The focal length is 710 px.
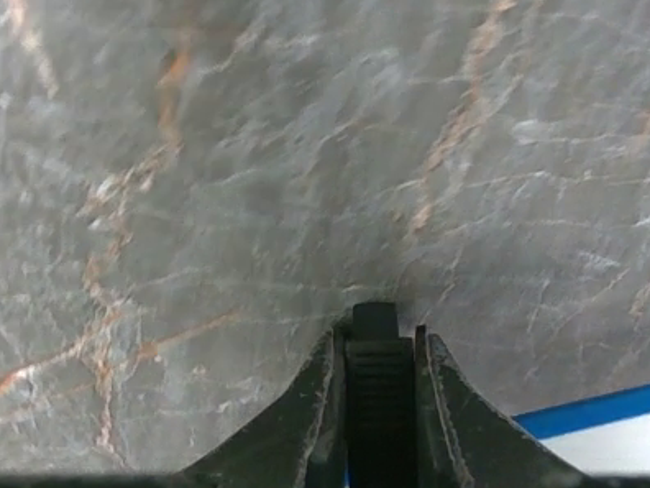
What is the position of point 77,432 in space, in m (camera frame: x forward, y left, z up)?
(0.152, 0.051, -0.040)

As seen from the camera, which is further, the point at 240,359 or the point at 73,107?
the point at 240,359

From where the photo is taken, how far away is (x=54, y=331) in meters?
0.13

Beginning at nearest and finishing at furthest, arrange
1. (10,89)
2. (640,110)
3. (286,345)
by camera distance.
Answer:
(10,89), (640,110), (286,345)

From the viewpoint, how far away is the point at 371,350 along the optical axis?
13.2cm

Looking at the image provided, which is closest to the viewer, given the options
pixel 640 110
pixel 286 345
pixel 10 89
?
pixel 10 89

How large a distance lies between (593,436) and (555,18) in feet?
0.30

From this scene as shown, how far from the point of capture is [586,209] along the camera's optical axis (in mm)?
134

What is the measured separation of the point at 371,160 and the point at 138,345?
0.06m

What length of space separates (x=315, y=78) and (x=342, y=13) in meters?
0.01

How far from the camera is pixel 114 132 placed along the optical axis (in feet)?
0.35

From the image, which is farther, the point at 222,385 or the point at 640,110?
the point at 222,385

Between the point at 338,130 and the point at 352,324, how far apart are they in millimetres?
47

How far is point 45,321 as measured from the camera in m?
0.13

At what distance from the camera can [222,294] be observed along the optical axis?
0.434ft

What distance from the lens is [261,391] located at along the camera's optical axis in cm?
15.4

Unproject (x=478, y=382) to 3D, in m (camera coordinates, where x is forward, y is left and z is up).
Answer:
(0.168, -0.037, -0.033)

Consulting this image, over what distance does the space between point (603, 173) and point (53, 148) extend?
3.68 inches

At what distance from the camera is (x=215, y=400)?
6.03 inches

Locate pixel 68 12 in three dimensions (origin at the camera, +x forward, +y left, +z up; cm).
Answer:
(9.4, 3.2, 2.9)

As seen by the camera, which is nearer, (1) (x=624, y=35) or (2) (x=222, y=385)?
(1) (x=624, y=35)

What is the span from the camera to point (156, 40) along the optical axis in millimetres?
98
